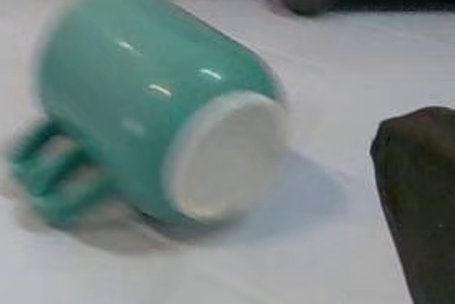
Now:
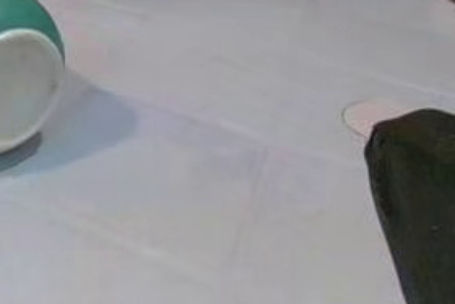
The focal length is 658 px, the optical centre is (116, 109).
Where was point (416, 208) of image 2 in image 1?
on the gripper
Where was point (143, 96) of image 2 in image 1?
[348, 169]
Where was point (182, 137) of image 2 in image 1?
hidden
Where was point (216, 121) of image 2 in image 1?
hidden
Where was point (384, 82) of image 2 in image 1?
out of view
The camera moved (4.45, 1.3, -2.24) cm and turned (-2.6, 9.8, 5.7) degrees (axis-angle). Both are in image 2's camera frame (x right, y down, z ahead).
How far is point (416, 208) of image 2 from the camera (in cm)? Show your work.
In image 1: it moves with the camera, so can't triangulate
Depth by eye: about 8.8 cm
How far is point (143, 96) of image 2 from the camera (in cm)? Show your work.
In image 1: (348, 169)
Lens distortion: small
Corrected for the turn = (348, 169) rotated by (2.6, -9.8, -5.7) degrees = (230, 120)
Parallax in x = 230 - 143 = 87 px
Pixels from centre = 230 - 116 = 114 px
Depth = (focal length * move right - pixels from centre * move ahead) / parallax = (658 * 4.45 - 114 * (-2.24)) / 87 = (2928.1 - (-255.36)) / 87 = 3183.46 / 87 = 36.6 cm
